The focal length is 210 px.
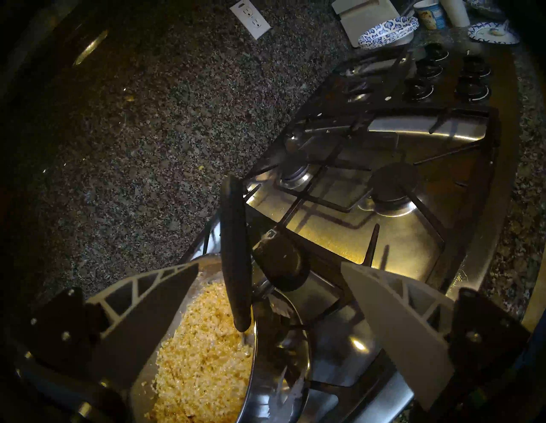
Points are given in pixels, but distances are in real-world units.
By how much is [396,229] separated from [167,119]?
0.53m

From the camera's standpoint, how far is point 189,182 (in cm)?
54.3

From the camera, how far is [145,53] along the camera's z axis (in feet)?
1.33

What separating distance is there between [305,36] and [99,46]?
1.919 feet

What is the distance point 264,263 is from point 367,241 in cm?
18.3

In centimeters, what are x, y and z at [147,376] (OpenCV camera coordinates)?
(-14.7, 20.0, 20.7)

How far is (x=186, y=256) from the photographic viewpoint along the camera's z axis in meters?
0.51

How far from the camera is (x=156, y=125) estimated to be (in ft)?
1.53

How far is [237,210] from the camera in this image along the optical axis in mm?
99

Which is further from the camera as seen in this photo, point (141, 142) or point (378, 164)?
point (141, 142)

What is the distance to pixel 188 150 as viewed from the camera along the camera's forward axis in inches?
20.54

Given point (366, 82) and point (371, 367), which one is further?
point (366, 82)

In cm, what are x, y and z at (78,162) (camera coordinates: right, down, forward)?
(-42.9, -10.6, 39.8)

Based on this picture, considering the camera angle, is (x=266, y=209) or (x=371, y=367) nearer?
(x=371, y=367)

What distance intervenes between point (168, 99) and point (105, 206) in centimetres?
29.8

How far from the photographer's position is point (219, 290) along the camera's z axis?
0.856 feet

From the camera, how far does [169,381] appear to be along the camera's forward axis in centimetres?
20.1

